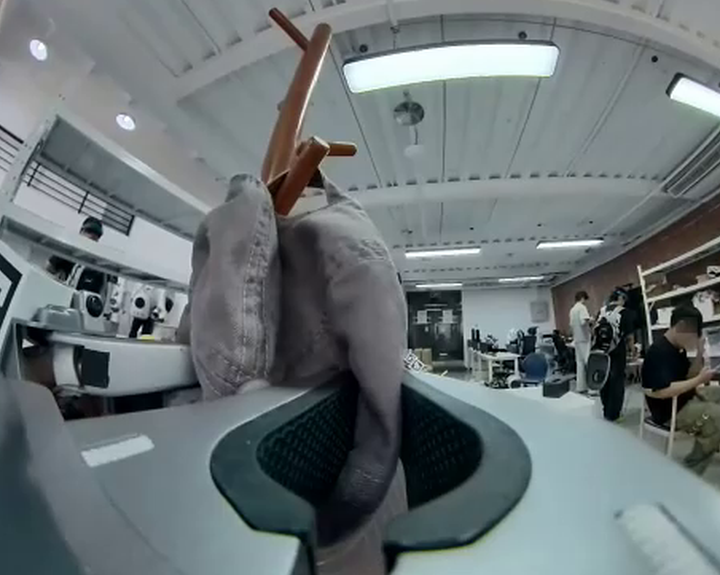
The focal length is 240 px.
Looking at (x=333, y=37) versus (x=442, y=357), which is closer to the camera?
(x=333, y=37)

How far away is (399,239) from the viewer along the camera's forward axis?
4094 millimetres

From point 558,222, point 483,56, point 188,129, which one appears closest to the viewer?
point 483,56

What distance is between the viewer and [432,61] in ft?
2.963

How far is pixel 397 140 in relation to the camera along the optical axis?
200.1cm

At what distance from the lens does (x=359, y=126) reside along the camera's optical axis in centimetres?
185.4

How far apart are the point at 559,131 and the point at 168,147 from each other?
452.9 centimetres

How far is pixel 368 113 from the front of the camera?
5.589ft

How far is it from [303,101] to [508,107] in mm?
2151

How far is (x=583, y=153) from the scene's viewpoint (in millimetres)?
1724

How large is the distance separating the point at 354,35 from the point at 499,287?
5350 mm

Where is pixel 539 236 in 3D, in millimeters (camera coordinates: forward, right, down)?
(3854, 3422, -890)

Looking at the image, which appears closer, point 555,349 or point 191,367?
point 191,367

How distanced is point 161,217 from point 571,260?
6702 mm

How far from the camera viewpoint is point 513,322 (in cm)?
484.8

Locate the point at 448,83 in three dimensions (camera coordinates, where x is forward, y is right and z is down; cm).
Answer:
(132.8, 64.6, -148.4)

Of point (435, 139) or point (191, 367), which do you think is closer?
point (191, 367)

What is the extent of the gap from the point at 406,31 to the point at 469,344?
17.242 ft

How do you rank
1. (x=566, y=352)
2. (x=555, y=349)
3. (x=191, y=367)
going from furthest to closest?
(x=555, y=349)
(x=566, y=352)
(x=191, y=367)

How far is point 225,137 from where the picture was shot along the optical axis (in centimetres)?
197.2

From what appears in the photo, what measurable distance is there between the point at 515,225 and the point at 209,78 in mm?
4376

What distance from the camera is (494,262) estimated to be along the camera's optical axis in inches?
173.49

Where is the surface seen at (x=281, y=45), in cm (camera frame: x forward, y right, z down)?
(96.9, -49.3, -139.9)
